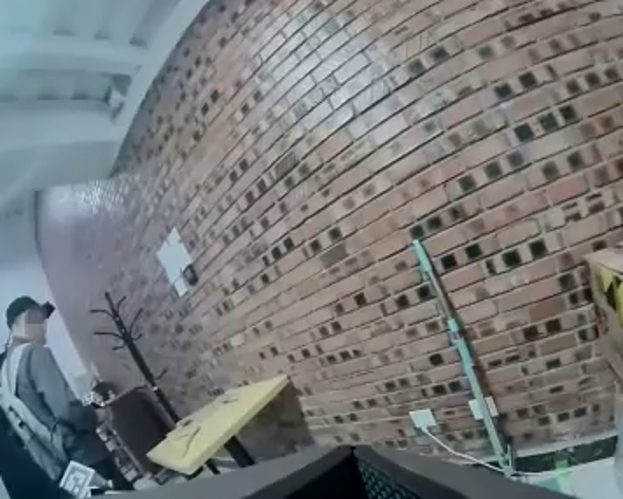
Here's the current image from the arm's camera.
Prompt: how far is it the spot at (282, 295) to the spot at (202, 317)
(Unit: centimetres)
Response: Somewhere around 64.1 centimetres.

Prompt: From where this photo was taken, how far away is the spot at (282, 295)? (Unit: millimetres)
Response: That's 1087 millimetres.

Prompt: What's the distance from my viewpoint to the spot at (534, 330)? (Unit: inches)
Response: 23.2 inches from the camera.

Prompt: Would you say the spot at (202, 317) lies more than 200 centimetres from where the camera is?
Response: nope

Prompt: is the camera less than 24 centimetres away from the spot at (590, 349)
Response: nope

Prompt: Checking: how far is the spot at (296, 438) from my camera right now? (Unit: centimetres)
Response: Close to 123.7 centimetres.

